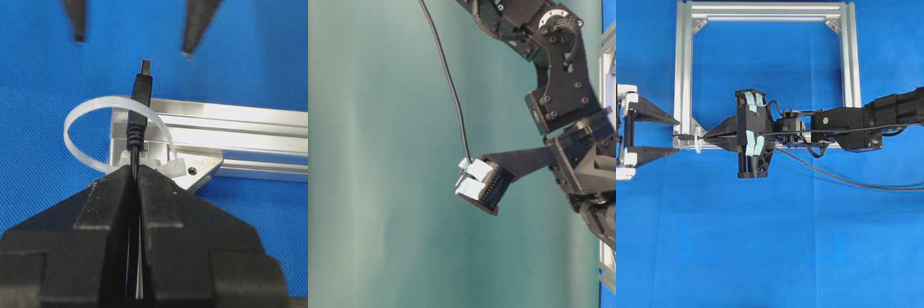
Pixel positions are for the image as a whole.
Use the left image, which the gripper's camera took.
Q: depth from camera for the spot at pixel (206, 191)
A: about 0.229 meters
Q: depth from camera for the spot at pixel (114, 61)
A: about 0.272 meters
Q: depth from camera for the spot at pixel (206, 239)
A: about 0.087 meters
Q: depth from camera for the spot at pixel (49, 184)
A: about 0.217 meters
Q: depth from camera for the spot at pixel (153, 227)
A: about 0.097 meters
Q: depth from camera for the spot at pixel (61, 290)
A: about 0.077 meters
